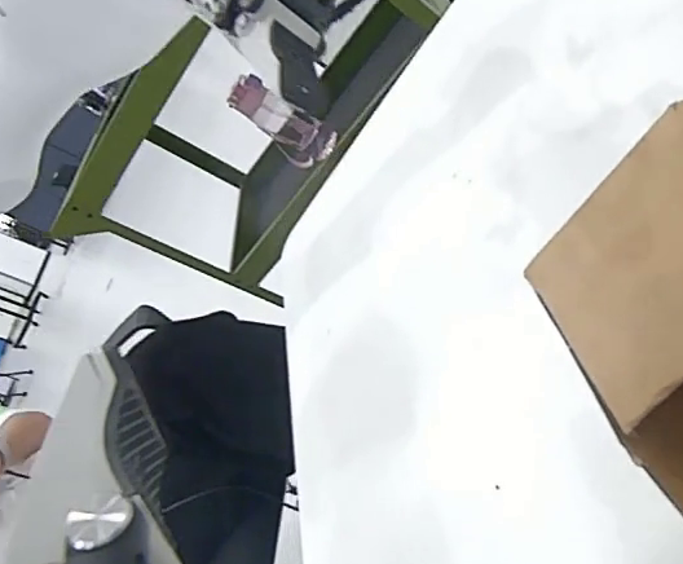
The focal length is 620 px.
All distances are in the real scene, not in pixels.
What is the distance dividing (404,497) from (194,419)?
0.440 metres

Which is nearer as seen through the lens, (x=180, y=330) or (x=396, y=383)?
(x=396, y=383)

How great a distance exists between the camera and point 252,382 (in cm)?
75.6

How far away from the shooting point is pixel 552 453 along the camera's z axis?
279 millimetres

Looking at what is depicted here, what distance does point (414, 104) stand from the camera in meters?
0.547

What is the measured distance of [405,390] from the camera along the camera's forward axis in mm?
407

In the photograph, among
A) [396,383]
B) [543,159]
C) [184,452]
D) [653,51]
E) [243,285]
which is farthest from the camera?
[243,285]

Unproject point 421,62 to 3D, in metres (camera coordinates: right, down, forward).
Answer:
(0.072, -0.200, 0.564)

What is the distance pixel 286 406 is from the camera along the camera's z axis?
76.1 centimetres

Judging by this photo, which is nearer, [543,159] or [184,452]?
[543,159]

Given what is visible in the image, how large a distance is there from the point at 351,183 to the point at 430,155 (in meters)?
0.133

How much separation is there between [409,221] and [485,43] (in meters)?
0.153

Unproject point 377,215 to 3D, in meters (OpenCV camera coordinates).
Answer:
(0.032, -0.057, 0.536)

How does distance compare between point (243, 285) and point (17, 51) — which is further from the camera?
point (243, 285)

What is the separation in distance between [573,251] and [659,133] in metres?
0.048

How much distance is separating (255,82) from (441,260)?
2.560 ft

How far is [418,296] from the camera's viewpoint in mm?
432

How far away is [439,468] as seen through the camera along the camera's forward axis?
1.142ft

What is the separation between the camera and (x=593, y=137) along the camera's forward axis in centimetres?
33.2

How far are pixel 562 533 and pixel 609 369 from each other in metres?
0.126

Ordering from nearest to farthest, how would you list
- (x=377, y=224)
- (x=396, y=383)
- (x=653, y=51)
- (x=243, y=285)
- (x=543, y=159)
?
(x=653, y=51)
(x=543, y=159)
(x=396, y=383)
(x=377, y=224)
(x=243, y=285)

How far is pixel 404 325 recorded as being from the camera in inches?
17.14

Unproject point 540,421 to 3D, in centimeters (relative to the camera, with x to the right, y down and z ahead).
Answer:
(9.8, 6.9, 29.4)
